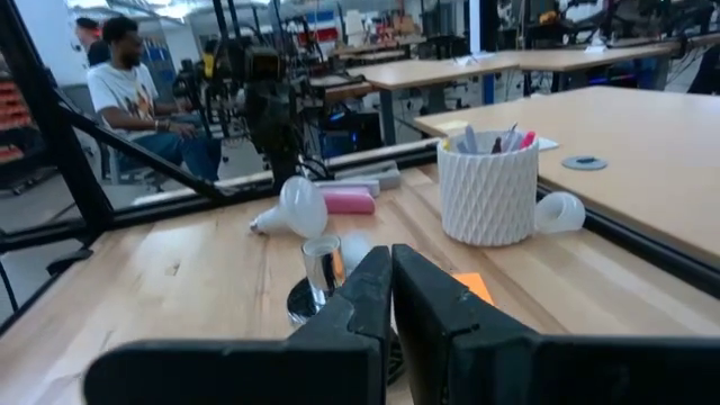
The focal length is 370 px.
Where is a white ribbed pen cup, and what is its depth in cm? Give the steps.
Pixel: (488, 181)
Edge pixels: (440, 188), (536, 188)
Size in the image = 536 − 440 = 96 px
Actual size ≈ 11.2 cm
Distance from the camera = focal length × actual size / size in the image = 370 × 11.2 / 96 = 43.2 cm
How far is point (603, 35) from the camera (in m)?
2.966
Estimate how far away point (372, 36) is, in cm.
411.8
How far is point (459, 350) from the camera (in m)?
0.055
